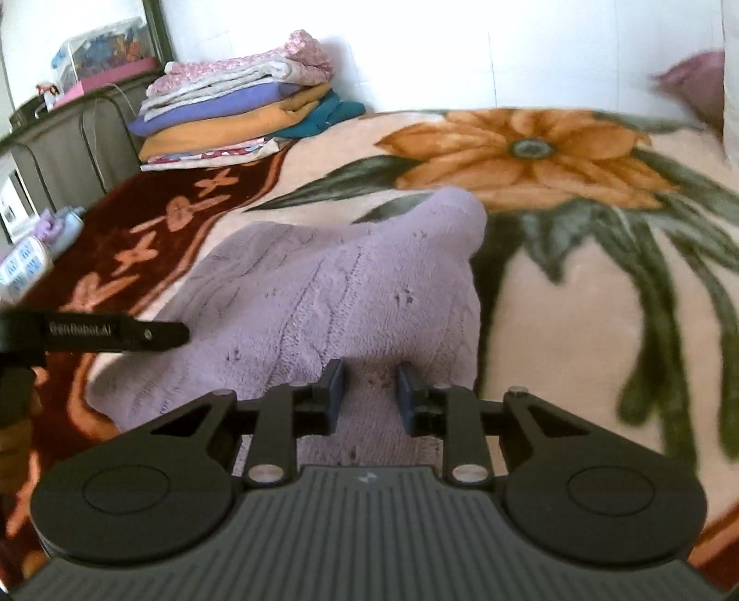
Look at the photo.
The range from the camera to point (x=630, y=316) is nineteen centimetres.
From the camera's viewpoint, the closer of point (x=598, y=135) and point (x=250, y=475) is point (x=250, y=475).
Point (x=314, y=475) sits six centimetres from the camera.
